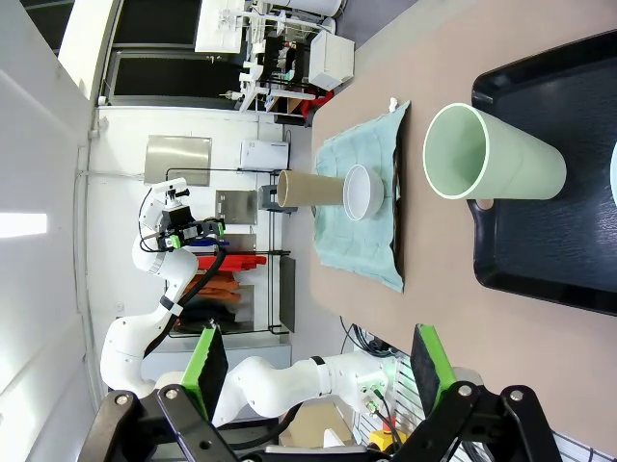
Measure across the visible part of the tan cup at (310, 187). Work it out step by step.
Real span ~ 7.4 cm
Edges: (310, 174), (310, 205)
Span in pixels = 205 - 174 = 31 px
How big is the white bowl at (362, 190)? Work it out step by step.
Real span ~ 10.4 cm
Edges: (363, 166), (363, 218)
Span in pixels = 218 - 166 = 52 px
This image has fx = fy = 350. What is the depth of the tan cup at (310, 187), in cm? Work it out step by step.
Distance from the camera = focal length * real span / span in pixels = 350 * 7.4 / 31 = 83.5 cm
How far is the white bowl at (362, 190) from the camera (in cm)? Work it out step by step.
Distance from the camera = focal length * real span / span in pixels = 350 * 10.4 / 52 = 70.0 cm
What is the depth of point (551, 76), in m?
0.32
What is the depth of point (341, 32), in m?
2.82
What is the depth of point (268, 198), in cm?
406.1
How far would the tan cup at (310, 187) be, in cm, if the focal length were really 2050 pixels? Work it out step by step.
Distance from the camera = focal length * real span / span in pixels = 2050 * 7.4 / 31 = 489.4 cm
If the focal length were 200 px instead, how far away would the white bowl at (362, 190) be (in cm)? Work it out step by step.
Distance from the camera = focal length * real span / span in pixels = 200 * 10.4 / 52 = 40.0 cm
